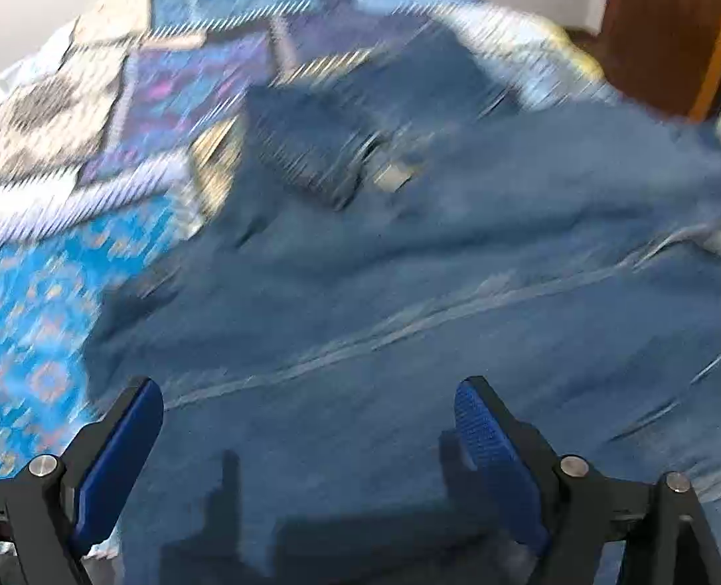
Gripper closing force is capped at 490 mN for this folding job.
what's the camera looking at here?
A blue denim garment is spread out on a patchwork cover, with two gripper fingers in the foreground.
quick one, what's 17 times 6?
17 times 6 is 102.
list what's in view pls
A denim garment, a patchwork cover, two gripper fingers and something brown and wooden-looking in the back corner.
Estimate the distance from the camera to the blue denim jacket at <440, 276>. (Unit: centimetres) Return JSON.
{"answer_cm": 22.0}
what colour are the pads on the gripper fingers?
Dark blue
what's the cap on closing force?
The closing force is capped at 490 mN.
What is the depth value of the spot at <656, 308>, in centimetres? Return JSON.
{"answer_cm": 19.3}
Which sits further from the lens, the spot at <560, 269> or the patchwork bedspread at <55, 270>? Return JSON.
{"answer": "patchwork bedspread at <55, 270>"}
Would you say the spot at <536, 282> is behind the spot at <606, 410>, depth-wise, from the camera's view? Return JSON.
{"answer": true}
